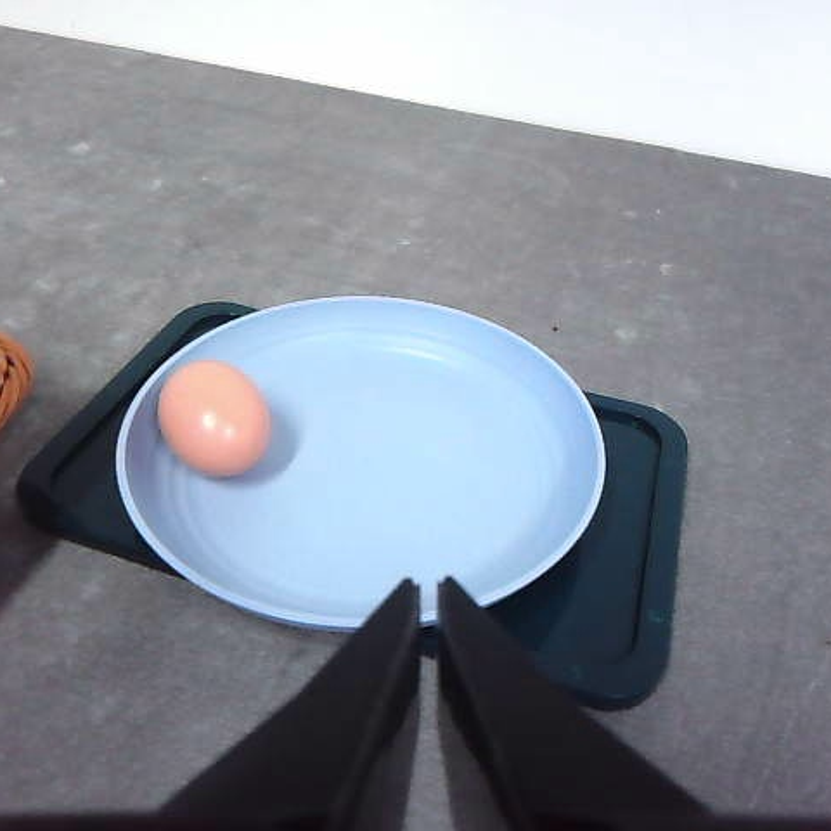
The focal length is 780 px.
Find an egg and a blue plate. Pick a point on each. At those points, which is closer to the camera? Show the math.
Egg: at (212, 411), depth: about 30.7 cm
Blue plate: at (435, 450), depth: about 34.8 cm
Compare the depths: 30.7 < 34.8
Closer to the camera: egg
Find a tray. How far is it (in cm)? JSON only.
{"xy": [592, 622], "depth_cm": 29.4}
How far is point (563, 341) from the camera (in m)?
0.433
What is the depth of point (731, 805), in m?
0.252
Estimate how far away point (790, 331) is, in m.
0.456
